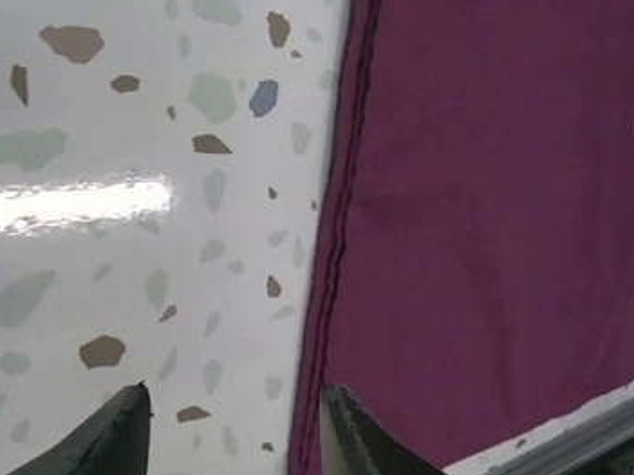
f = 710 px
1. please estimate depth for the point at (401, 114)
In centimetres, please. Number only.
32.4
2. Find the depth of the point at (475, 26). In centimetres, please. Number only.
34.1
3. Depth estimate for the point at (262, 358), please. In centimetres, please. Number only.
32.3
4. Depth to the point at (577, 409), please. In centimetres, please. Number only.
56.2
